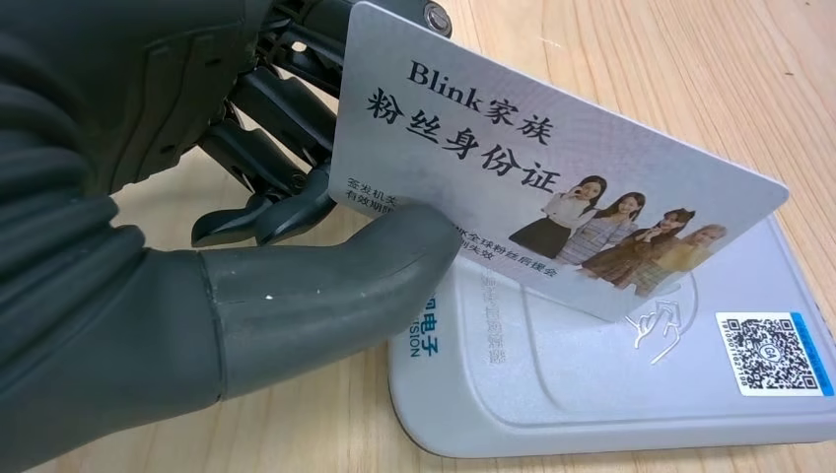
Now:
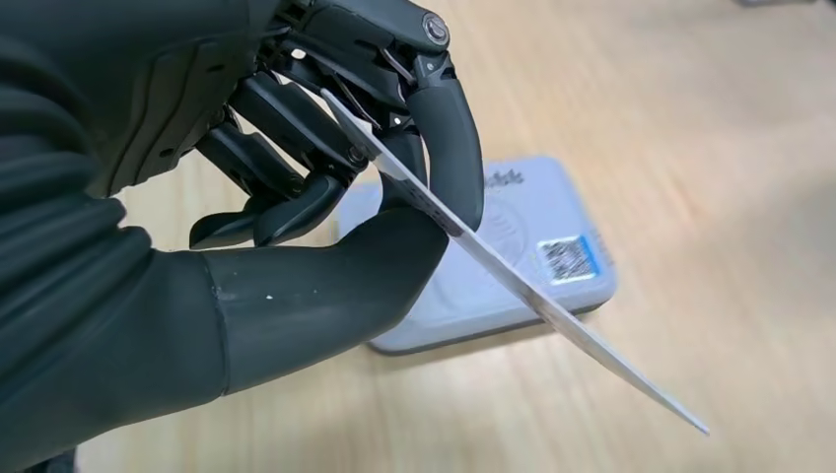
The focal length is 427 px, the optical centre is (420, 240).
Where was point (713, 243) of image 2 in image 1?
out of view
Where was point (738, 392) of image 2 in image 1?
out of view
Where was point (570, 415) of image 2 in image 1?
out of view
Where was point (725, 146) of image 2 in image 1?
out of view
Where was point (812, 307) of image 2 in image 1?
out of view
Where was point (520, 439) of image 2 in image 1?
out of view
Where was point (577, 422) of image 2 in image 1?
out of view
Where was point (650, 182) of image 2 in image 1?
out of view
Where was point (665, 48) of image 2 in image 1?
out of view
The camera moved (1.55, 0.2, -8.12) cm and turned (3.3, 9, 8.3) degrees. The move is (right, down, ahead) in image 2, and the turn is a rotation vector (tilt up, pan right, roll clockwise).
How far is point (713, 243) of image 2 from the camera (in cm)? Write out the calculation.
In image 1: out of view, so can't triangulate
Depth by eye ≈ 22.7 cm
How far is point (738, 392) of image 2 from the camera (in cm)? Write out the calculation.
In image 1: out of view, so can't triangulate
Depth by eye ≈ 18.8 cm
